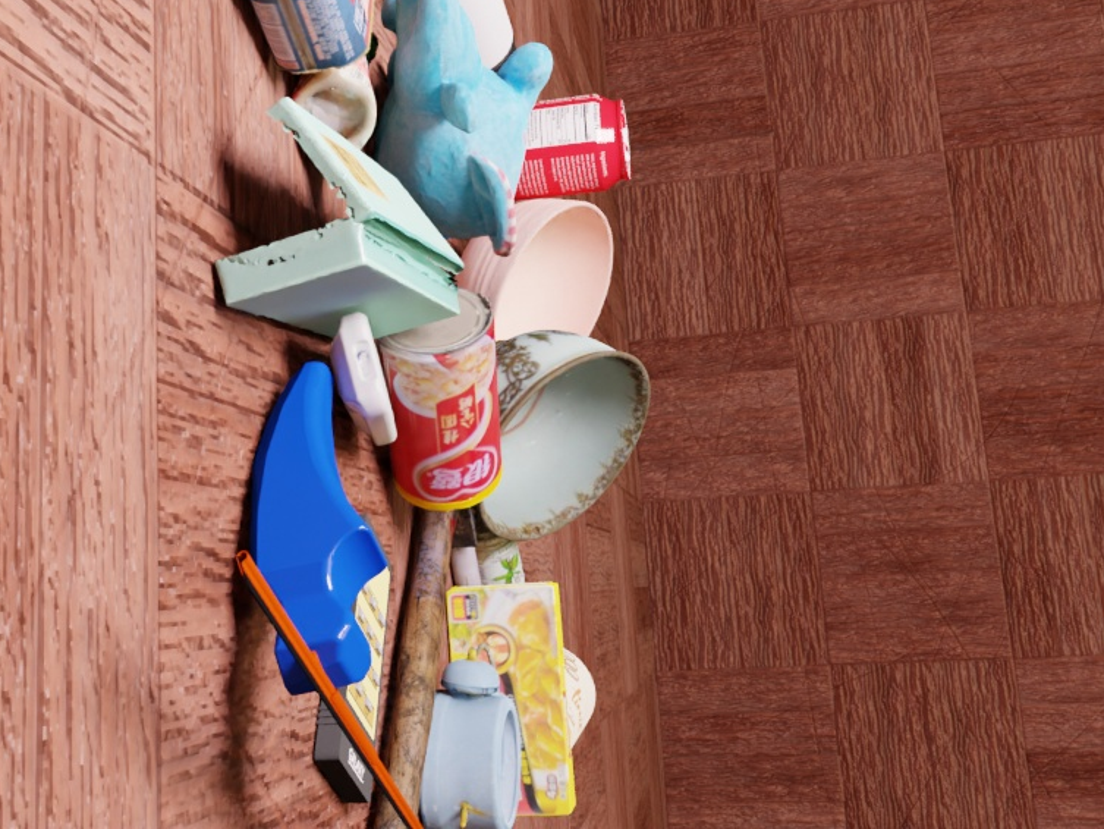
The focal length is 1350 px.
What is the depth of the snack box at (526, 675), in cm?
91.4
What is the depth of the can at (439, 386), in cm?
77.4
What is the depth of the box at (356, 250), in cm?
64.1
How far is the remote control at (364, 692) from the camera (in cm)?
68.2
